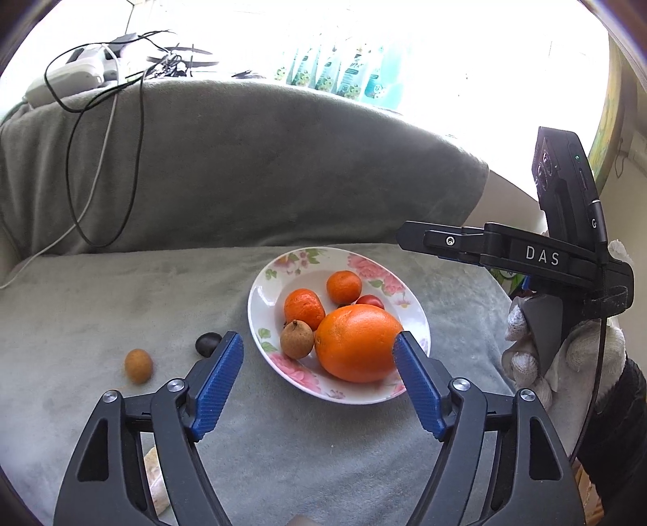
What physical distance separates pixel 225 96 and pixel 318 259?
20.5 centimetres

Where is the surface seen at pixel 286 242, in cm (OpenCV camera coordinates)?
(-4.5, -3.7, 34.6)

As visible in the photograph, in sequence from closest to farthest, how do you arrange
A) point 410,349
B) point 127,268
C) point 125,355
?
point 410,349 < point 125,355 < point 127,268

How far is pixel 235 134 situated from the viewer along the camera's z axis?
221 millimetres

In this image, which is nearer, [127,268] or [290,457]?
[290,457]

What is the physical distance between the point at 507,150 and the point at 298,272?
2071 millimetres

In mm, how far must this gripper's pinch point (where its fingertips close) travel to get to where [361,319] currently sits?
56

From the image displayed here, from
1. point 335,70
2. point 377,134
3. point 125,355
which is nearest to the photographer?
point 125,355

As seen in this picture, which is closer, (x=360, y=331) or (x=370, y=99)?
(x=360, y=331)

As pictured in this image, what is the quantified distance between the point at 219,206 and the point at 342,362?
0.223m

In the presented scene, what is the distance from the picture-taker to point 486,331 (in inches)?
11.51

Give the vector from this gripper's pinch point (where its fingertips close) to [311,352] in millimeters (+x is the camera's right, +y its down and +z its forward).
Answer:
(-6, 40, 82)

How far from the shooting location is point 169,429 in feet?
0.164

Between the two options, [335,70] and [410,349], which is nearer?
[410,349]

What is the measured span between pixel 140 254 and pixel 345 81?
0.648 metres

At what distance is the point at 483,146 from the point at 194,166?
6.062 feet

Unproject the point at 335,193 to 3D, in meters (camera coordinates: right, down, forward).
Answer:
(0.023, -0.101, 0.322)

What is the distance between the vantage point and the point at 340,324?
0.581 ft

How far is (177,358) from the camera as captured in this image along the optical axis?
0.575 ft

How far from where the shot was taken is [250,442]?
0.144m

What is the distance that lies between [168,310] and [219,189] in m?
0.145

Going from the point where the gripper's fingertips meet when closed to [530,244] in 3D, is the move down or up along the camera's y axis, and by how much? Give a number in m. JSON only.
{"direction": "up", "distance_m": 0.046}

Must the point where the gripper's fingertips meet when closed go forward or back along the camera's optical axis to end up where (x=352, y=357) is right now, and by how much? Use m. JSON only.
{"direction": "forward", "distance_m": 0.035}

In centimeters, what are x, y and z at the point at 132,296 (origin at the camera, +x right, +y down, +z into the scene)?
(-18.8, 2.8, 19.9)

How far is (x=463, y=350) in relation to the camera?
0.259 m

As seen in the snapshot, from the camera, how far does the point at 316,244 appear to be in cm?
35.7

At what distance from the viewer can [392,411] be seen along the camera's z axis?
0.187 meters
